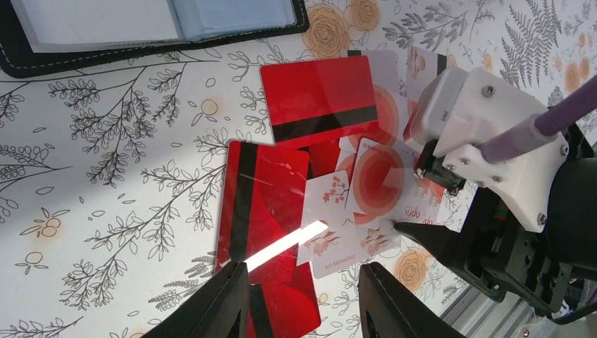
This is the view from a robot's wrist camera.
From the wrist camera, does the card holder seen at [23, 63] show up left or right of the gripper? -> left
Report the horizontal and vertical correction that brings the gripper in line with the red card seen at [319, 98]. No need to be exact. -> right: 10 millimeters and up: 27 millimeters
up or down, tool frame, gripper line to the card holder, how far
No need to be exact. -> up: 57 millimeters
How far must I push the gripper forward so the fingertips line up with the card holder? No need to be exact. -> ~62 millimeters
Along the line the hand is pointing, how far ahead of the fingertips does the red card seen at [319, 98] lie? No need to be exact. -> ~135 millimeters
